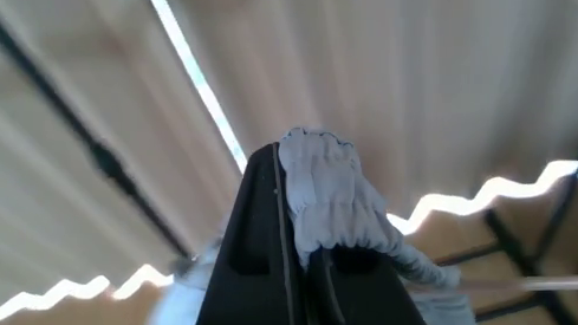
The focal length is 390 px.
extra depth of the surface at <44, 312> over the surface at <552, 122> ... 29.3 centimetres
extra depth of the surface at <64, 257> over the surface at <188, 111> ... 31.0 centimetres
